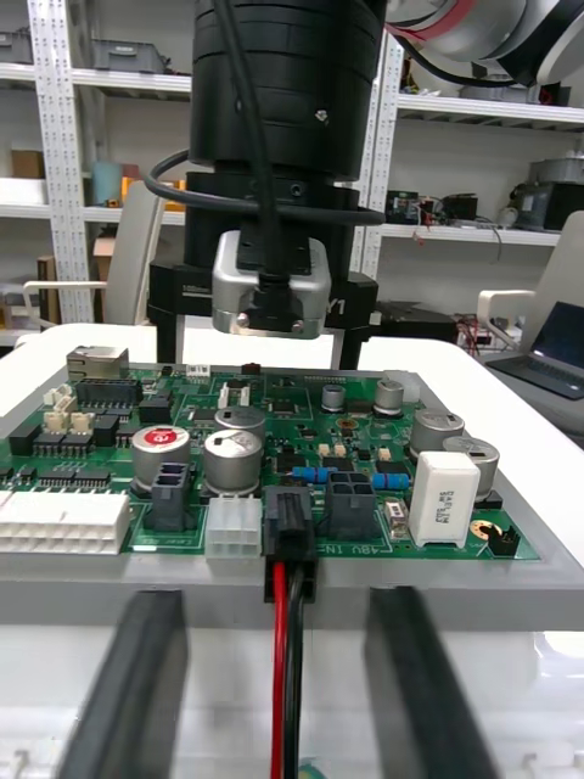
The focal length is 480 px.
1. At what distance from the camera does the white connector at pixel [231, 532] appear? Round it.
12 cm
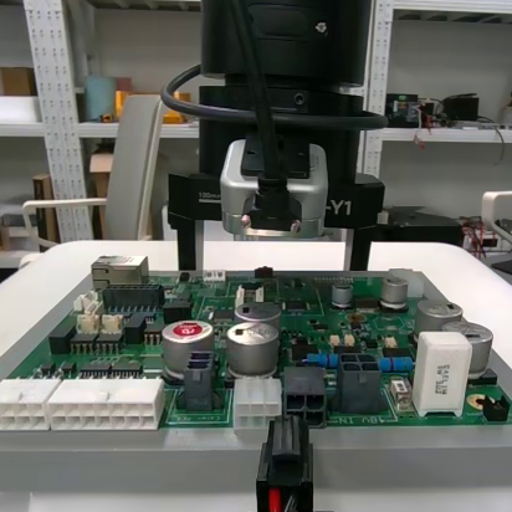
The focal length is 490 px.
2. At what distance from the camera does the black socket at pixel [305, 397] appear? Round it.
15 cm
